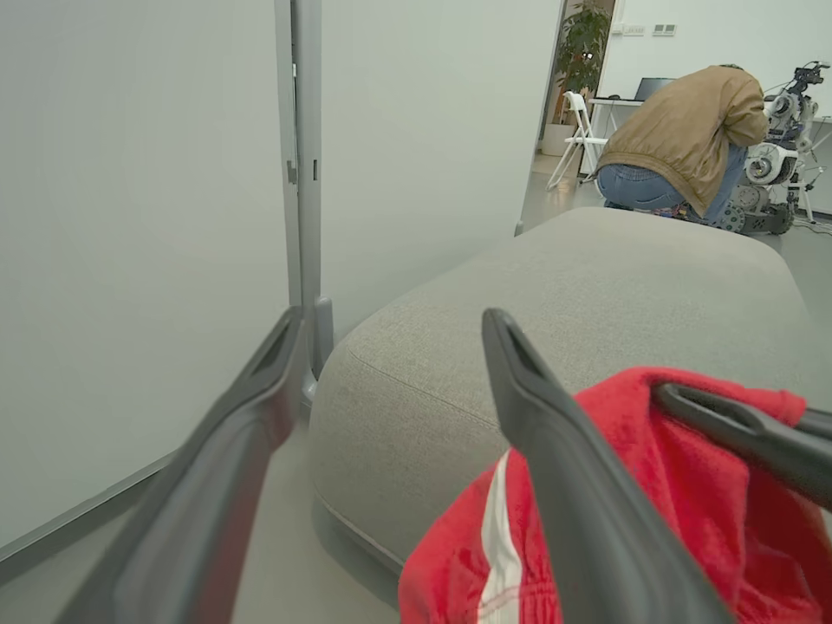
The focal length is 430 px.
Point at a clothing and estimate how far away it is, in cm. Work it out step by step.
Position in the image: (701, 115)
Endpoints: (647, 100), (726, 161)
Apparent size = √((726 − 647)² + (161 − 100)²) = 100 px
Actual size ≈ 40.7 cm
Depth = focal length × actual size ÷ apparent size = 430 × 40.7 ÷ 100 = 175.0 cm
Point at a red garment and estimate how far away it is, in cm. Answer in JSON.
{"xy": [748, 527], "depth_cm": 13.4}
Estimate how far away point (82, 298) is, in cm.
49.2
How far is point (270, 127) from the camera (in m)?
0.62
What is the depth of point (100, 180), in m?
0.47
